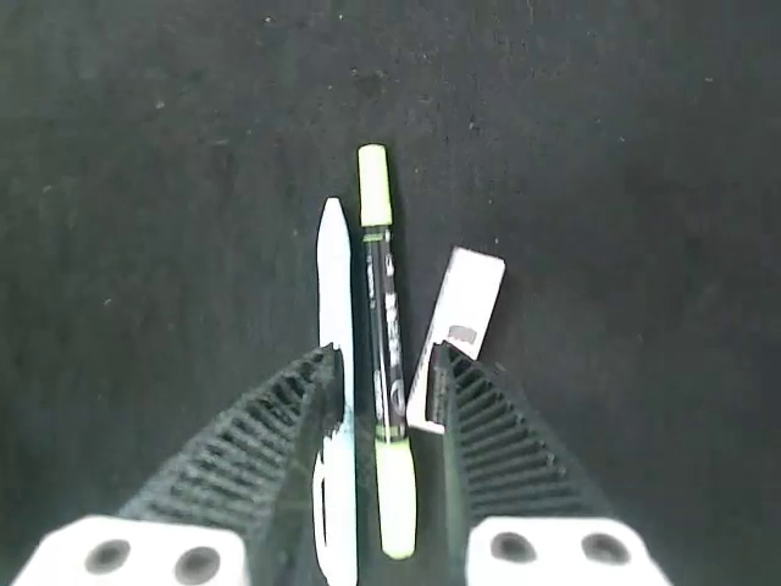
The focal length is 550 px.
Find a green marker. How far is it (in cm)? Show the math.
Pixel: (392, 442)
Endpoints: (372, 144), (401, 558)
Span in pixels = √((401 - 372)² + (558 - 144)²) = 415 px
Physical span ≈ 14.4 cm
Distance = focal length · physical span / span in pixels = 550 · 14.4 / 415 = 19.1 cm
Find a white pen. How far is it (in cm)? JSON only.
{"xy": [334, 466], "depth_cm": 18.9}
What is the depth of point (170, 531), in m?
0.078
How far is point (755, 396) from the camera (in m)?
0.199
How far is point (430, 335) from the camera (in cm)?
19.5
